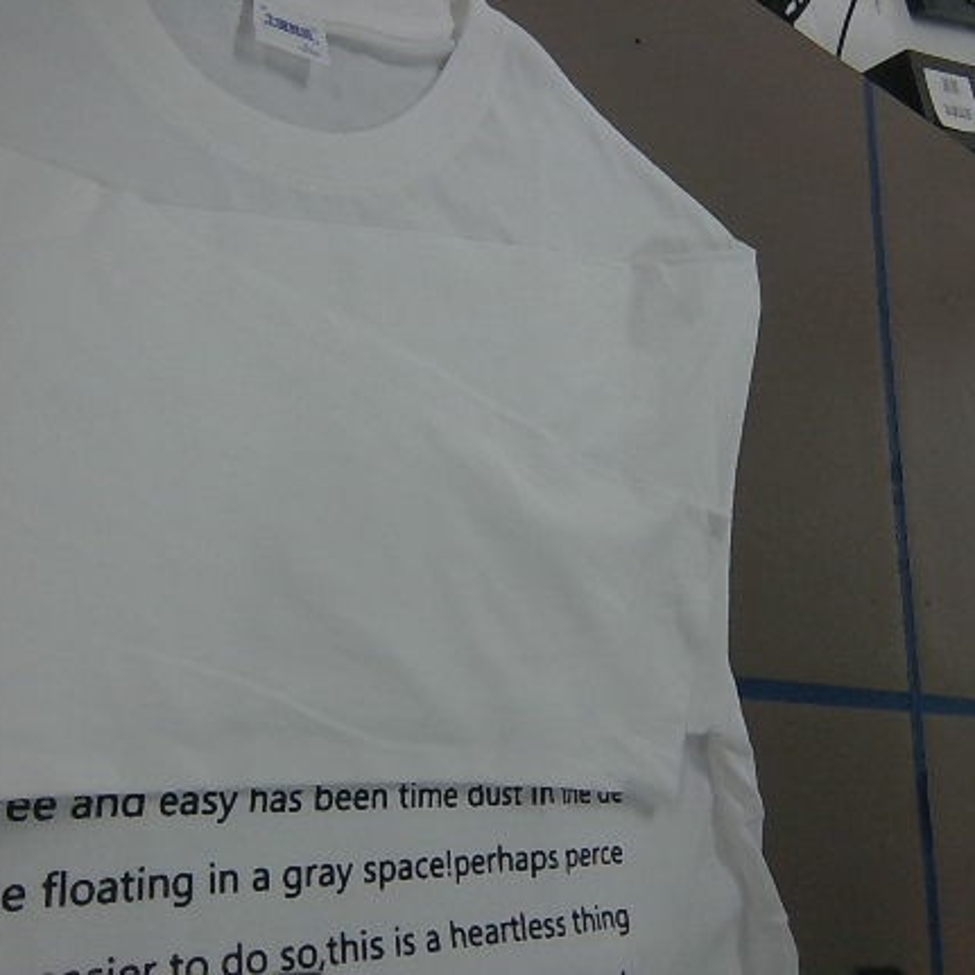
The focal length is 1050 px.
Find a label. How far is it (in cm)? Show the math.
Pixel: (953, 102)
Opposite edges: (945, 72), (961, 129)
Apparent size = √((961 − 945)² + (129 − 72)²) = 59 px
Physical size ≈ 5.0 cm
Depth = focal length × physical size / apparent size = 1050 × 5.0 / 59 = 89.0 cm
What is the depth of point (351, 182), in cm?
40.8
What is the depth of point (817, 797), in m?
0.51
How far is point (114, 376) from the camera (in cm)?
33.0
